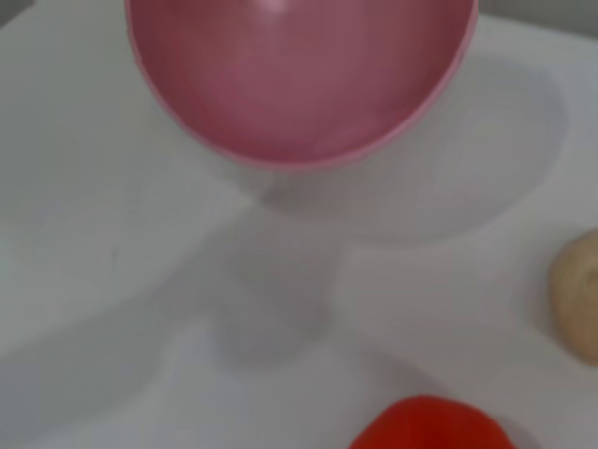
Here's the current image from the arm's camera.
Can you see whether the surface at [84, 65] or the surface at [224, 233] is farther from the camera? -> surface at [84, 65]
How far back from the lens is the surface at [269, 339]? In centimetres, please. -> 28.8
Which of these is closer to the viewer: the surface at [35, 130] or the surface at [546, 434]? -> surface at [546, 434]
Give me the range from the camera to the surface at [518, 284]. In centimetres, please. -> 26.9
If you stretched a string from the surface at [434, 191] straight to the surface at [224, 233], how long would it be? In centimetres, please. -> 12.4
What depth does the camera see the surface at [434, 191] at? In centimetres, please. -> 31.4
